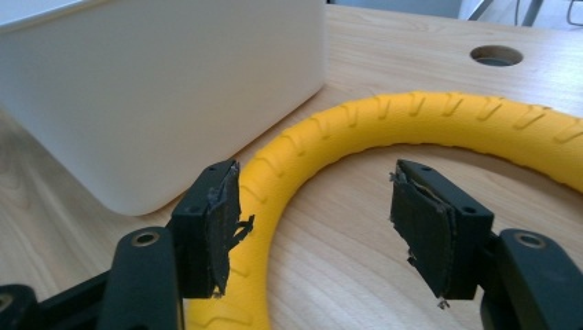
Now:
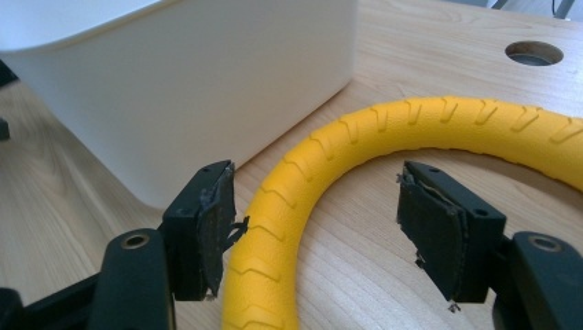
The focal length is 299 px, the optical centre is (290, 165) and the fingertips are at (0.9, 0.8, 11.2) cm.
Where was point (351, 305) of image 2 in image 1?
[327, 302]
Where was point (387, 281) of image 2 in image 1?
[363, 275]
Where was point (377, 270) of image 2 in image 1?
[353, 264]
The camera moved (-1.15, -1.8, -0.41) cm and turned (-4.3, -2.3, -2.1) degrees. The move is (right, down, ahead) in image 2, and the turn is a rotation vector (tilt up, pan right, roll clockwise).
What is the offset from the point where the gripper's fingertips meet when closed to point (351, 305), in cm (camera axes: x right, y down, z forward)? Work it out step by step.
In image 1: (327, 302)
Lens distortion: small
With the camera's turn undone = (327, 302) rotated by (4.3, 2.3, 2.1) degrees = (333, 278)
Shift in y = 278 - 305 = -27 px
Pixels from centre = 278 - 165 = 113 px
Depth = (focal length * move down - pixels from centre * move ahead) / shift = (299 * (-1.8) - 113 * (-0.41)) / (-27) = (-538.2 - (-46.33)) / (-27) = -491.87 / (-27) = 18.2 cm
Right of the camera = (x - centre x) * depth / focal length = (351 - 290) * 18.2 / 299 = 3.7 cm
Down from the camera = (y - centre y) * depth / focal length = (305 - 165) * 18.2 / 299 = 8.5 cm
From the fingertips = (right, down, depth) - fingertips = (3.7, 8.5, 18.2) - (0.9, 0.8, 11.2) = (2.8, 7.7, 7.0) cm
Between the fingers? no
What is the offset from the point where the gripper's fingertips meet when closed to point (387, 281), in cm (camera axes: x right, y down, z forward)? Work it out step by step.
In image 1: (363, 275)
Lens distortion: small
With the camera's turn undone = (363, 275) rotated by (4.3, 2.3, 2.1) degrees = (370, 254)
Shift in y = 254 - 281 = -27 px
Pixels from centre = 254 - 165 = 89 px
Depth = (focal length * move down - pixels from centre * move ahead) / shift = (299 * (-1.8) - 89 * (-0.41)) / (-27) = (-538.2 - (-36.49)) / (-27) = -501.71 / (-27) = 18.6 cm
Right of the camera = (x - centre x) * depth / focal length = (387 - 290) * 18.6 / 299 = 6.0 cm
Down from the camera = (y - centre y) * depth / focal length = (281 - 165) * 18.6 / 299 = 7.2 cm
From the fingertips = (right, down, depth) - fingertips = (6.0, 7.2, 18.6) - (0.9, 0.8, 11.2) = (5.1, 6.4, 7.4) cm
Between the fingers? no
